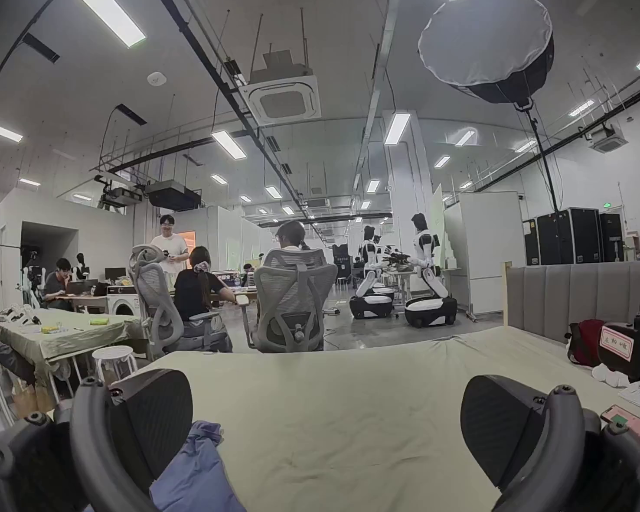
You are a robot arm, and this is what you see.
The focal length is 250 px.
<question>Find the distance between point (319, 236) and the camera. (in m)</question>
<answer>8.47</answer>
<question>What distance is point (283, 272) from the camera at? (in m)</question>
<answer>1.37</answer>
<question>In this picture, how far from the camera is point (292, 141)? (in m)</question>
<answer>7.26</answer>
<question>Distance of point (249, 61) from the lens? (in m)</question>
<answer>3.90</answer>
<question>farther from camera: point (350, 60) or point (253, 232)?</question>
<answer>point (253, 232)</answer>
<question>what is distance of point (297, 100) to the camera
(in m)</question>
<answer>3.02</answer>
